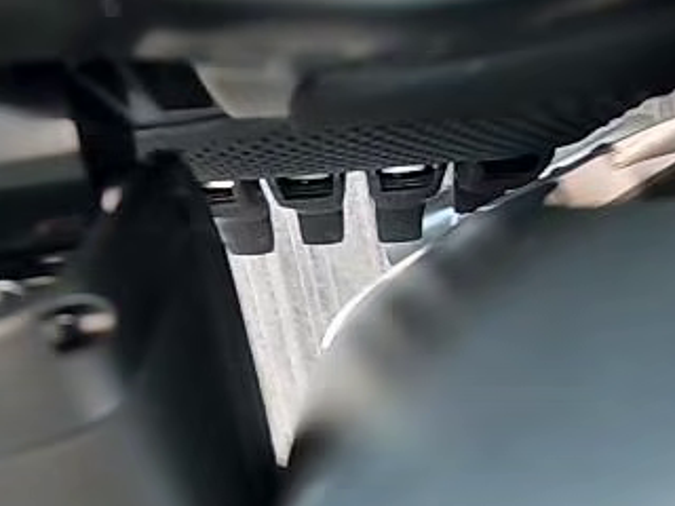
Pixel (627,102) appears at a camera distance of 0.07 m.
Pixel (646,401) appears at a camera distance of 0.06 m.
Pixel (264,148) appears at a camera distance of 0.08 m.
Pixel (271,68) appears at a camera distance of 0.06 m.
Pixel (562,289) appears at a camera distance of 0.08 m.
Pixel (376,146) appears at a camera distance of 0.09 m.
